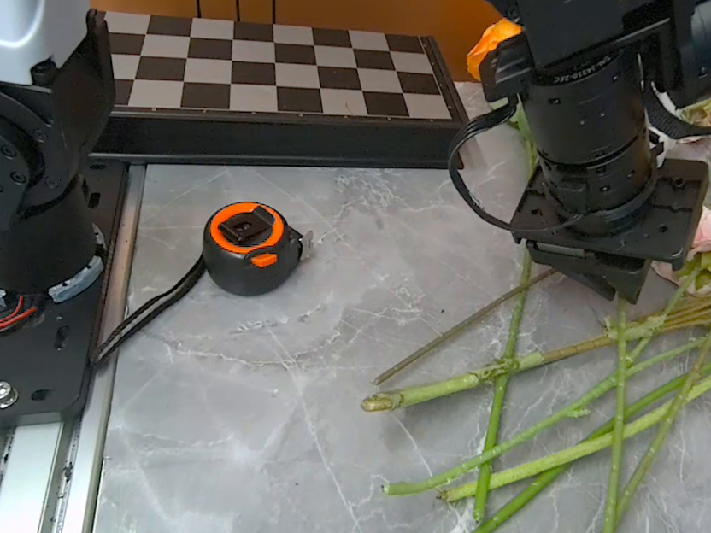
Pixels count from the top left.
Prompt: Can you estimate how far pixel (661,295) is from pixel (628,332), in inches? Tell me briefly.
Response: I get 3 inches.

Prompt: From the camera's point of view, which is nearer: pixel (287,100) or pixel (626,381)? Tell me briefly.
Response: Pixel (626,381), I think.

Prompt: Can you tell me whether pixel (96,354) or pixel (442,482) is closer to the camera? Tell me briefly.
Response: I'd say pixel (442,482).

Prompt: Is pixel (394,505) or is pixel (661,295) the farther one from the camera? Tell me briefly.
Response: Looks like pixel (661,295).

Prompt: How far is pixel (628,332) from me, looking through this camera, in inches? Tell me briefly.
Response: Somewhere near 14 inches.

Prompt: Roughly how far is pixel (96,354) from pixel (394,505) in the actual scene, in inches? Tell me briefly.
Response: Estimated: 7 inches.

